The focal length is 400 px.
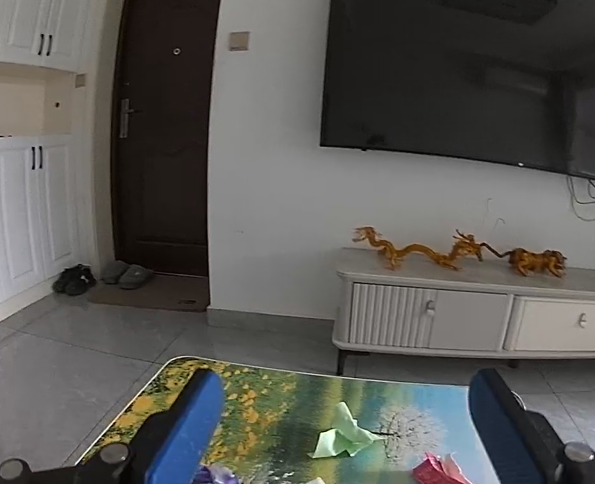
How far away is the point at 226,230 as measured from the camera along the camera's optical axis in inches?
67.16

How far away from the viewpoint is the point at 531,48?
1.229 m

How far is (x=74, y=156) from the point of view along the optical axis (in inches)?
86.85

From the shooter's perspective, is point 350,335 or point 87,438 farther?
point 350,335

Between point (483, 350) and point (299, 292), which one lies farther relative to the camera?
point (299, 292)

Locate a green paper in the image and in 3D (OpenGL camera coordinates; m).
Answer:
(342, 434), at (0.049, -0.228, -0.427)

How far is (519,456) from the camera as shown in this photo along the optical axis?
0.217 ft

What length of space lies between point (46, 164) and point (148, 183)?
699 millimetres

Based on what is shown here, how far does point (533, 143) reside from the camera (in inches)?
52.04

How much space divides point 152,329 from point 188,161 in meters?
1.049

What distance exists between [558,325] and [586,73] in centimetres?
105.6

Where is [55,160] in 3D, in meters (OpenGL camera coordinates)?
(-1.486, 0.506, -2.039)

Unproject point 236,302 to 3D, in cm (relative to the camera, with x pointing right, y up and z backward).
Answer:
(-28.2, -27.0, -177.2)

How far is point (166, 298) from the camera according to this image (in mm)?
2108

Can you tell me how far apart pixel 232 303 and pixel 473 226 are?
110.7cm

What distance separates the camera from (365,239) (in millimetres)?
1433

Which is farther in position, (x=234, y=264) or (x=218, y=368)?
(x=234, y=264)

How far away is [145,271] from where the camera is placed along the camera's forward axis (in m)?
2.326

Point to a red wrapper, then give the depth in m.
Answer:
(444, 481), 0.347 m
